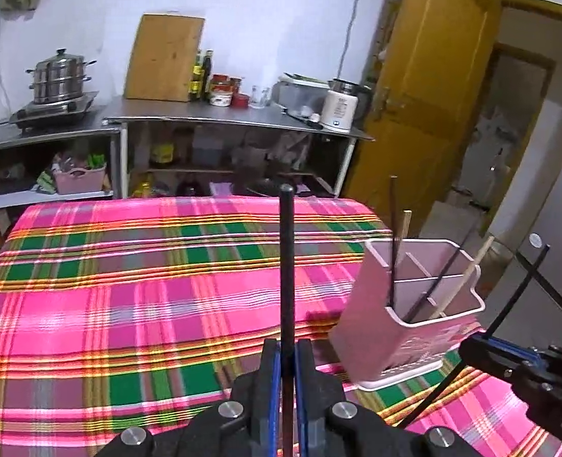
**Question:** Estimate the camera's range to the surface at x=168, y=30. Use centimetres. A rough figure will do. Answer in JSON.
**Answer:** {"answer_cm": 121}

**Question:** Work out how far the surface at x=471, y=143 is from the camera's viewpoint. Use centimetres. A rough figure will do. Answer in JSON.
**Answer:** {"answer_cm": 310}

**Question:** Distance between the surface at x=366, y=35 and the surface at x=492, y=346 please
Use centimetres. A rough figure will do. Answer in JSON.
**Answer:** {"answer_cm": 193}

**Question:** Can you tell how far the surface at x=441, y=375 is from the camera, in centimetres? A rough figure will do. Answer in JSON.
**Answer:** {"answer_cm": 34}

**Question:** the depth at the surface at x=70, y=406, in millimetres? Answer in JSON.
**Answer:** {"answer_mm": 215}

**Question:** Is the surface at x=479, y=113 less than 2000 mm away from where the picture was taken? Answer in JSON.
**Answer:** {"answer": false}

